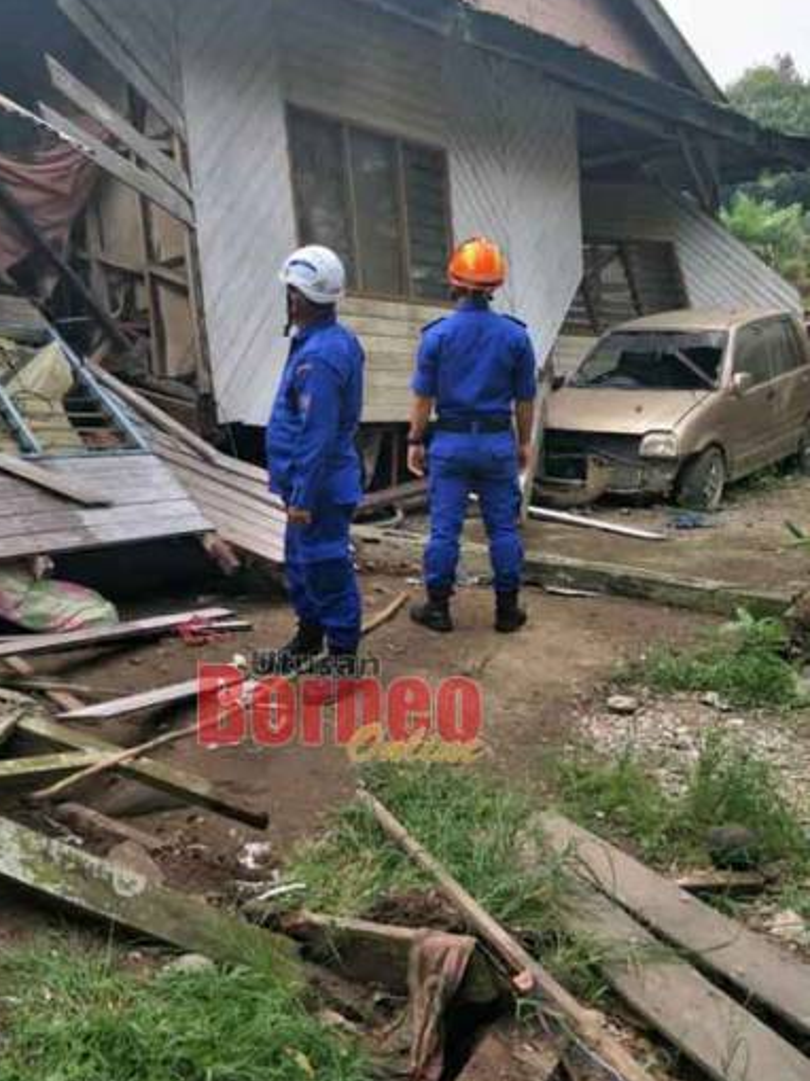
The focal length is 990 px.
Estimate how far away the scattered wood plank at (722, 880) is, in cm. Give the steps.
Edge pixels: (674, 880), (769, 880)
Real span ≈ 26.7 cm
Span in pixels = 769 - 674 = 95 px
Depth = focal length * real span / span in pixels = 990 * 26.7 / 95 = 278.2 cm
